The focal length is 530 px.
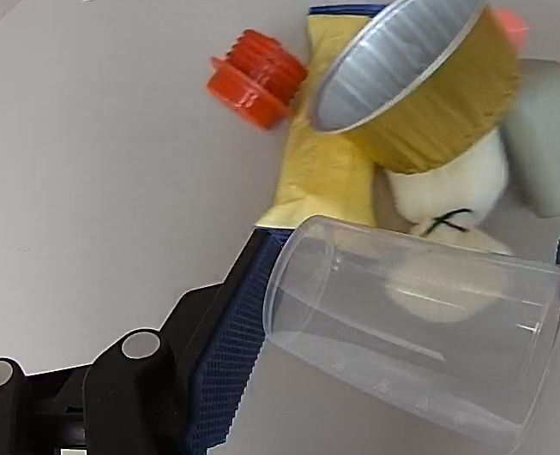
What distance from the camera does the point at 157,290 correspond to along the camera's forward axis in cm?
20.1

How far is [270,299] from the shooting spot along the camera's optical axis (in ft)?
0.366

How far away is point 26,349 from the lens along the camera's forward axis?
0.191 m

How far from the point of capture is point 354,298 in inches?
4.06

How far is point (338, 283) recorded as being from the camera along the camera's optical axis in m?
0.107

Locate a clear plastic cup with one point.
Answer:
[412,338]

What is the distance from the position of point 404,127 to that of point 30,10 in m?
0.292

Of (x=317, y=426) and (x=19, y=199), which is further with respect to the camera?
(x=19, y=199)

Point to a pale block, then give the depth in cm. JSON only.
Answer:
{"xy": [553, 136], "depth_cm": 16.6}

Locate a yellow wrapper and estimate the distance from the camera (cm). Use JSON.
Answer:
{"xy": [322, 166], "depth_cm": 19.6}

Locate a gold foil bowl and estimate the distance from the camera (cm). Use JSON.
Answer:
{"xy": [420, 89], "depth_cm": 14.3}

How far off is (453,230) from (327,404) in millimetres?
73

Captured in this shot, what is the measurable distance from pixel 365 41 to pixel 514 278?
0.464ft

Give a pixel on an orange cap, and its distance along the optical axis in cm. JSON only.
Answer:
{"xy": [253, 80], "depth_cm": 20.9}

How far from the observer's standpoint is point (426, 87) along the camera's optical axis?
14.3 centimetres

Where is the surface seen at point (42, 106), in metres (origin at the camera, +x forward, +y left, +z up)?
(0.263, 0.133, 0.057)

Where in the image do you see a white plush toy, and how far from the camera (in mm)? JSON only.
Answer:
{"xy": [450, 179], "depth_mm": 177}

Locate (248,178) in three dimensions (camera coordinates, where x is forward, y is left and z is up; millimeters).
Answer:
(225, 14, 20)

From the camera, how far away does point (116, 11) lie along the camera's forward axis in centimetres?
30.4

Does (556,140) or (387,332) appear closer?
(387,332)

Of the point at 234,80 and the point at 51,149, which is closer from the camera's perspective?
the point at 234,80

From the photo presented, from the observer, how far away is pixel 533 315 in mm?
88
